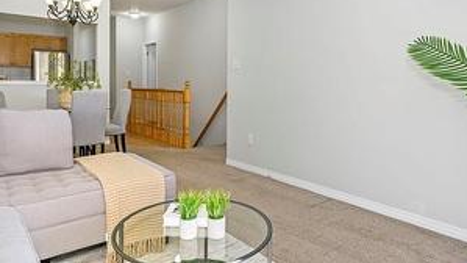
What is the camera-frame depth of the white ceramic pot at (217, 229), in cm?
149.1
